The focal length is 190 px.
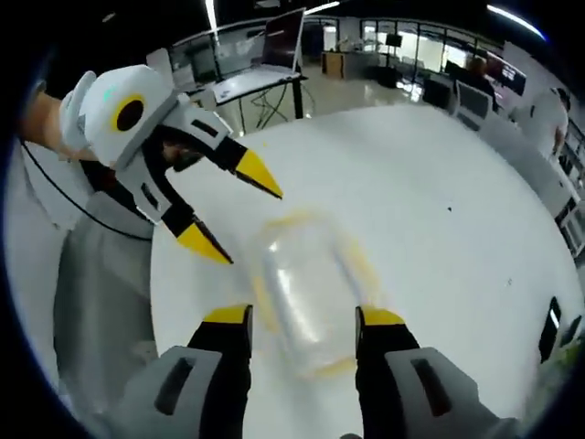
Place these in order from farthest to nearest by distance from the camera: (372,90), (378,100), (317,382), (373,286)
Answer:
(372,90) → (378,100) → (373,286) → (317,382)

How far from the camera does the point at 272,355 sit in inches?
7.84

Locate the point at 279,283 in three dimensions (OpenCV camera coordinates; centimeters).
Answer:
(-3.0, 8.4, 26.0)

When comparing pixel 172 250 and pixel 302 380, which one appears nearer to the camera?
pixel 302 380

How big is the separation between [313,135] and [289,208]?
0.270m

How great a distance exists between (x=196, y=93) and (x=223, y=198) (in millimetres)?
1757

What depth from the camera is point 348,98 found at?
2754 millimetres

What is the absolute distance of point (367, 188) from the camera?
1.163 feet

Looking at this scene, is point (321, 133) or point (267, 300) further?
point (321, 133)

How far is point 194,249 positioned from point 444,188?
464 mm

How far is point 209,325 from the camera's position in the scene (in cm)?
7.8

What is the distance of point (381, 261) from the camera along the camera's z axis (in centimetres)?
26.4

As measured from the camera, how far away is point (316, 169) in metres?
0.400

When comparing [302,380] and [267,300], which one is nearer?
[302,380]

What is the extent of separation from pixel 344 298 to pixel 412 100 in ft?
14.010

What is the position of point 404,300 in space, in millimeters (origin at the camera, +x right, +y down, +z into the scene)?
(142, 107, 223)

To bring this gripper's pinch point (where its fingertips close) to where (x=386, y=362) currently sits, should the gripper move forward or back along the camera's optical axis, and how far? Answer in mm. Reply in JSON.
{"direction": "back", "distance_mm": 76}

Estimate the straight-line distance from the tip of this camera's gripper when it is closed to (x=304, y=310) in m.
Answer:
0.121

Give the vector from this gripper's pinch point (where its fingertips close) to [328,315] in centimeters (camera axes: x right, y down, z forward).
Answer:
(2.5, 6.3, 9.9)

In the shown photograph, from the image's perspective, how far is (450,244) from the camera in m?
0.262

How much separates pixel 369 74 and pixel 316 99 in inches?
92.87

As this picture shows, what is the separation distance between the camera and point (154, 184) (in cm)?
12.2

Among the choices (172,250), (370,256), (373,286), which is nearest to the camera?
(373,286)

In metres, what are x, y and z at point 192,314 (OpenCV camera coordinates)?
(-0.163, 0.138, 0.235)

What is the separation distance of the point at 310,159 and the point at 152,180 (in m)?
0.354

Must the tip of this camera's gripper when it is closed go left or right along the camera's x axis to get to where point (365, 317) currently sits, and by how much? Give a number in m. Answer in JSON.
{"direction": "right", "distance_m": 0.022}

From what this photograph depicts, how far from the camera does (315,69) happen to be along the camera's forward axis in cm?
429.1
